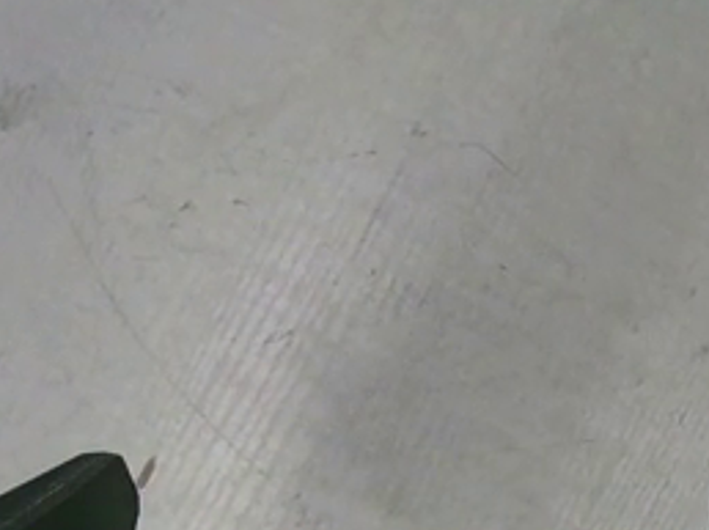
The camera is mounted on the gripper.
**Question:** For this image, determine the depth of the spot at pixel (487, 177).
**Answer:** That's 14.4 inches.

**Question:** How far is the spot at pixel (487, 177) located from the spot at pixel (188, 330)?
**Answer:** Straight line: 4.4 inches.

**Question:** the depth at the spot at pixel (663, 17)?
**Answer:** 14.4 inches, roughly.

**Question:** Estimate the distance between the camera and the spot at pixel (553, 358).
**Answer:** The camera is 14.3 inches from the spot at pixel (553, 358).

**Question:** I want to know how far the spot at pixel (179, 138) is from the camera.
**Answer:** Roughly 14.6 inches from the viewpoint.

